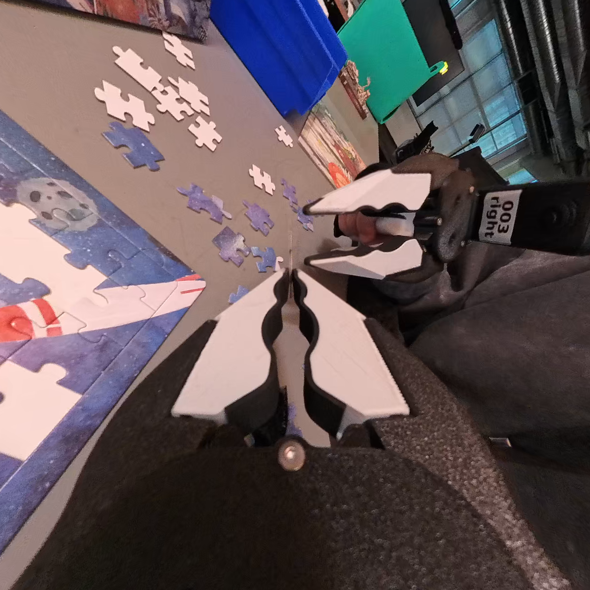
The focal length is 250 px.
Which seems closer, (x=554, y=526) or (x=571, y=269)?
(x=554, y=526)

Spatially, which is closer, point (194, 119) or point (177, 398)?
point (177, 398)

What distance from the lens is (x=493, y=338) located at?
27.5 centimetres

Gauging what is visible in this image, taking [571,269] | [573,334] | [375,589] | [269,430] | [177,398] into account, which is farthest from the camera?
[571,269]

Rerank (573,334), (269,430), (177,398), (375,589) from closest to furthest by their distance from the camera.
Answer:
(375,589) < (177,398) < (269,430) < (573,334)

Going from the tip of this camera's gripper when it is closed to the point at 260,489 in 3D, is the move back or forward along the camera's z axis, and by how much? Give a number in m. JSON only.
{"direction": "back", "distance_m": 0.106}

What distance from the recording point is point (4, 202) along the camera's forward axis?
0.121 meters

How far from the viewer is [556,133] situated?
4.511 m

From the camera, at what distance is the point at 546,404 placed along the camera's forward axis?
0.731 ft

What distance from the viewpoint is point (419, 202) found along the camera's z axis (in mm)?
181

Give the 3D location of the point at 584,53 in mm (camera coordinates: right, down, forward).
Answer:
(3923, -3281, 3356)

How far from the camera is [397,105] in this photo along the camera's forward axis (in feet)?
3.794

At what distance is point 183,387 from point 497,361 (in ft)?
1.027

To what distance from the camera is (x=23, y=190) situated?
0.420ft

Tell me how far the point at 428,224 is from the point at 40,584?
0.787 ft

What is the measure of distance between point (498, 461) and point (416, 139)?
4.814 m

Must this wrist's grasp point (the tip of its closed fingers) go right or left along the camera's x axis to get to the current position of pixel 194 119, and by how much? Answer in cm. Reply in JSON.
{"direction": "left", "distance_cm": 10.0}

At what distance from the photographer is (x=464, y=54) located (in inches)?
177.50

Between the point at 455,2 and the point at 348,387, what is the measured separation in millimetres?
6738

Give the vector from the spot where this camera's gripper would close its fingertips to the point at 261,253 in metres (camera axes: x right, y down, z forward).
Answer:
(-0.033, -0.027, 0.093)

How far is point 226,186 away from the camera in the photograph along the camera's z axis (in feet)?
0.799

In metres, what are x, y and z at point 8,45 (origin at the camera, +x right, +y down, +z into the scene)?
(-0.170, -0.148, 0.147)

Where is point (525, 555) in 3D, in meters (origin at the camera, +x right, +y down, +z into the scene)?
(0.039, 0.044, 0.042)

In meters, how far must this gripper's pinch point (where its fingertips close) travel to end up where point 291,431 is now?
0.131

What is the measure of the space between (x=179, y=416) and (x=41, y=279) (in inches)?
4.61

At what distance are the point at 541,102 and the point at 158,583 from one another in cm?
746.6

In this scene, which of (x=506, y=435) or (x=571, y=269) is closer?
(x=506, y=435)
